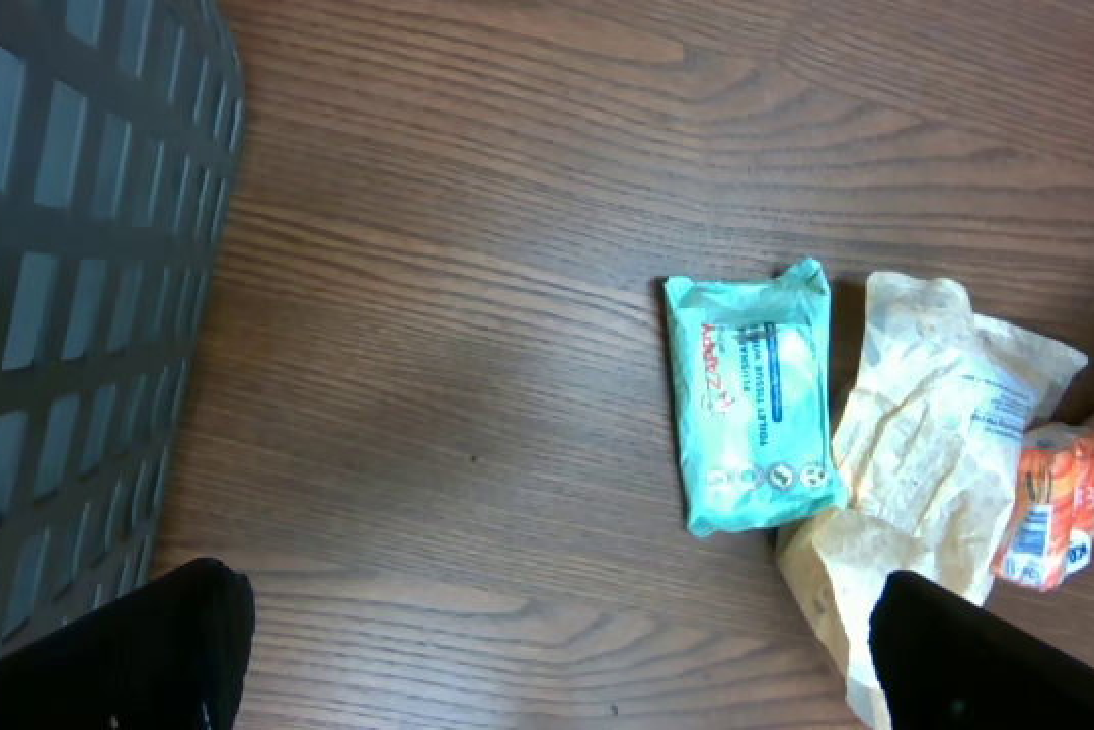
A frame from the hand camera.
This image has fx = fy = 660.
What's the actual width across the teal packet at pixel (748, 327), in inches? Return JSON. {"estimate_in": 2.8}
